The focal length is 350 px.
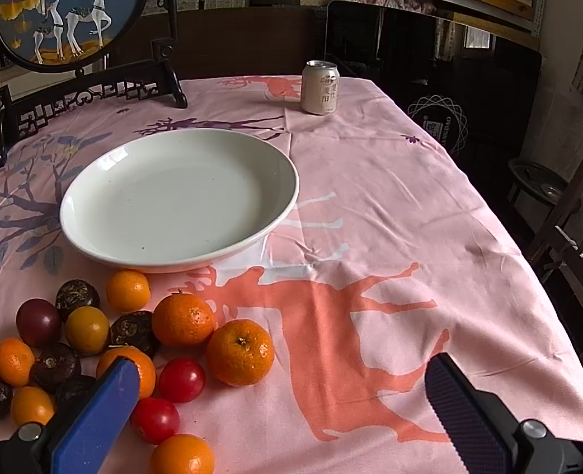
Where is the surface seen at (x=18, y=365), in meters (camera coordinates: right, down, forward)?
(-0.200, 0.090, 0.180)

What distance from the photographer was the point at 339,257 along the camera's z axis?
0.316m

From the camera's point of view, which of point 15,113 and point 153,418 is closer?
point 153,418

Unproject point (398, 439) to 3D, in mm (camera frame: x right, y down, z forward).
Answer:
(70, 129, 187)

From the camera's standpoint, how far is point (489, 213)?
373 mm

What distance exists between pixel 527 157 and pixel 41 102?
181.5 centimetres

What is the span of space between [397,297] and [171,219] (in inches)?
9.08

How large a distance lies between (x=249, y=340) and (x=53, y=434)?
0.522 ft

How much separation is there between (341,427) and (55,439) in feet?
0.605

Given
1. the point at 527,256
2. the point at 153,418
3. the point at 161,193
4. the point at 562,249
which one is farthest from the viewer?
the point at 527,256

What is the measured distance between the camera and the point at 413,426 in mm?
194

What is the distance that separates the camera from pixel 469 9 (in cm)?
111.1

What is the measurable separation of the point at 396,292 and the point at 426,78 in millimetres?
1195

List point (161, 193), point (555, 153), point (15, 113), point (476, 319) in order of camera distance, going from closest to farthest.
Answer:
point (476, 319), point (161, 193), point (15, 113), point (555, 153)

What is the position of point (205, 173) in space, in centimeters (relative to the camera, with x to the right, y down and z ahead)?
(-10.4, -7.7, 40.3)

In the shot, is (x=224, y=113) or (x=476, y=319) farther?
(x=224, y=113)

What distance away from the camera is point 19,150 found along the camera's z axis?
19.28 inches

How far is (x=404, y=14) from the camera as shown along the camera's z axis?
102.8 cm

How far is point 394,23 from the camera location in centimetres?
105.0

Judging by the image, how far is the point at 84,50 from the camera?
1.608ft

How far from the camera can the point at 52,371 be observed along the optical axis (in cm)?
19.0

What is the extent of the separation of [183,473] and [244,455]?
0.148 feet

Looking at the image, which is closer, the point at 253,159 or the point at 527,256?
the point at 253,159
